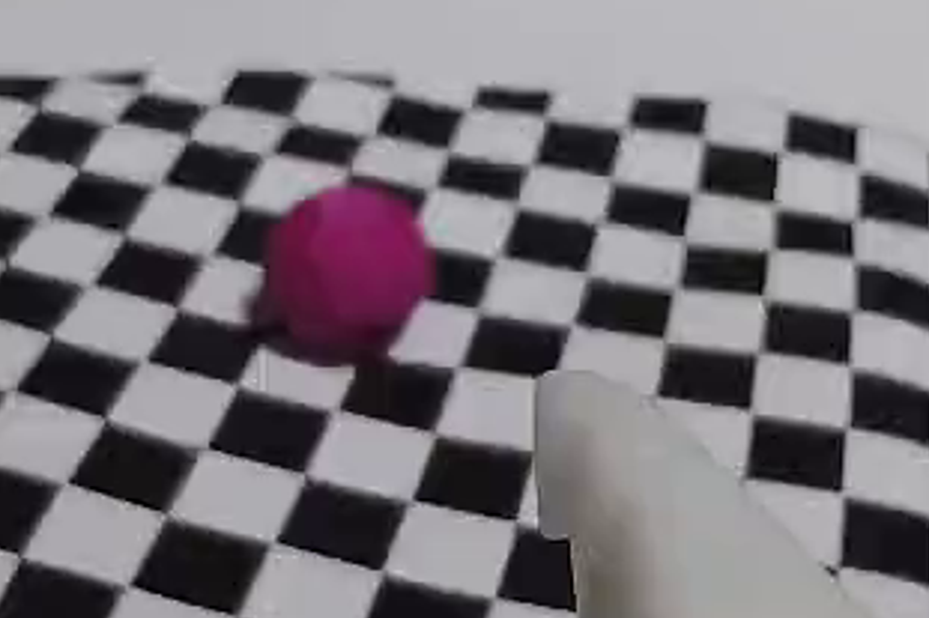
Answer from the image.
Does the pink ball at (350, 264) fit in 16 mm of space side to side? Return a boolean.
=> False
